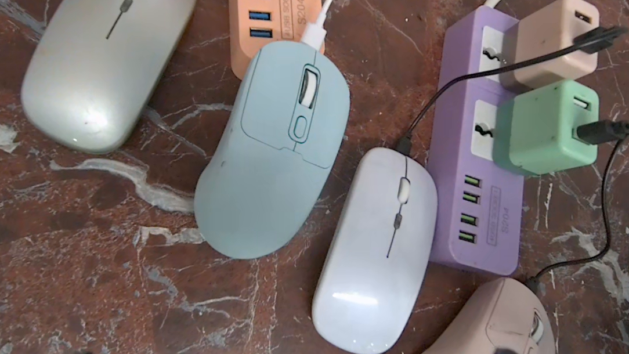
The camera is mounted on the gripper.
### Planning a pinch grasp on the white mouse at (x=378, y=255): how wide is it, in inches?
Something like 2.2 inches.

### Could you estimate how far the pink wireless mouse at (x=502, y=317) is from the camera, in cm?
The camera is 22.6 centimetres from the pink wireless mouse at (x=502, y=317).

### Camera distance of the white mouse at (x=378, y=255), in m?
Depth: 0.214 metres.

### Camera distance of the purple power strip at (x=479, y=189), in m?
Maybe 0.233 metres.

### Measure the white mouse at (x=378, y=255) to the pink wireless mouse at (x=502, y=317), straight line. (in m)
The distance is about 0.084 metres.

